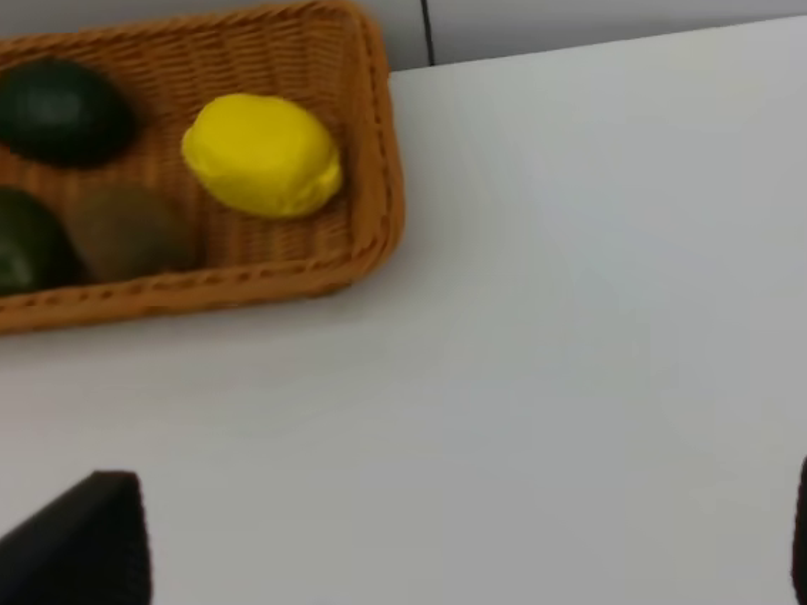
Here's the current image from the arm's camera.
Along the tool's pointing axis, how far past the tip is the orange-tan basket at (379, 155)? Round it. Tell me briefly.
34 cm in the pointing direction.
What is the distance that the fingertips are from the lemon at (265, 155)? Round it. Tell me briefly.
Looks like 35 cm.
If the gripper were to line up with the orange-tan basket at (379, 155), would it shift left or right? Answer in a sentence.
Pretty sure it's left.
